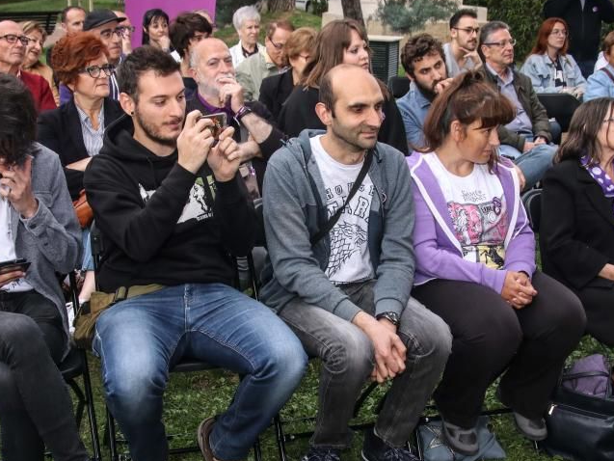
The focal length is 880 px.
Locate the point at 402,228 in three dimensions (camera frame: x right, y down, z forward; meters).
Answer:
(0.40, -0.01, 3.65)

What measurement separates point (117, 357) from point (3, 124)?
927 millimetres

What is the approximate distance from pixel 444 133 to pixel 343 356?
1.18 meters

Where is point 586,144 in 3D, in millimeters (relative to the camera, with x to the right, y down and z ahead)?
(1283, -396, 4016)

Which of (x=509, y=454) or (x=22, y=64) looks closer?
(x=509, y=454)

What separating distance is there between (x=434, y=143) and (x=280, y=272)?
0.98 metres

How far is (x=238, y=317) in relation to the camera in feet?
10.9

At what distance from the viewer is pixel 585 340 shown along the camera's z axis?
15.9ft

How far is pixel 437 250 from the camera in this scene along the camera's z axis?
146 inches

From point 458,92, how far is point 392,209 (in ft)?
2.01

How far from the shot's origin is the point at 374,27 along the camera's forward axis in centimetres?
1399

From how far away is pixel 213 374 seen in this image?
445 cm

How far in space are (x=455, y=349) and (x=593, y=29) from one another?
7.23 m

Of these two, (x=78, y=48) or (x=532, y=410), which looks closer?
(x=532, y=410)

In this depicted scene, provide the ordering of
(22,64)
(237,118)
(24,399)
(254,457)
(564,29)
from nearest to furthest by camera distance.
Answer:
(24,399) → (254,457) → (237,118) → (22,64) → (564,29)

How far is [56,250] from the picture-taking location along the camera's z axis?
3367mm

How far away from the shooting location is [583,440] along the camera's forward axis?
11.8 ft

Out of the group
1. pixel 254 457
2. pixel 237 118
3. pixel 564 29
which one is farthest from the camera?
pixel 564 29

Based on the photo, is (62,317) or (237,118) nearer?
(62,317)

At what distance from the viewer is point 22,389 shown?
294 centimetres

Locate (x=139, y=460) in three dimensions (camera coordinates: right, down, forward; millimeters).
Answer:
(-608, 833, 3175)

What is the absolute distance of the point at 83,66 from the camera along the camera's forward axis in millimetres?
4745

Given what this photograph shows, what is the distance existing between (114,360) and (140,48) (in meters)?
1.25
